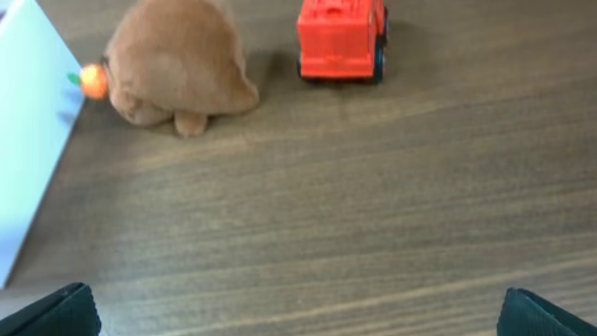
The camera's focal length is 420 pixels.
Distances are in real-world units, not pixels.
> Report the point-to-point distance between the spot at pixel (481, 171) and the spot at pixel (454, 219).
40 millimetres
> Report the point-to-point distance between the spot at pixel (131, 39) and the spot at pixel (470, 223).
236 millimetres
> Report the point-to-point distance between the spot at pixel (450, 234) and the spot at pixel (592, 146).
110 millimetres
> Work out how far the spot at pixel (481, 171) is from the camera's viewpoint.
255 millimetres
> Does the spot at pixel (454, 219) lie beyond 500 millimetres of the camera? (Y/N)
N
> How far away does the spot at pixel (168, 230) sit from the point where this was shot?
262 millimetres
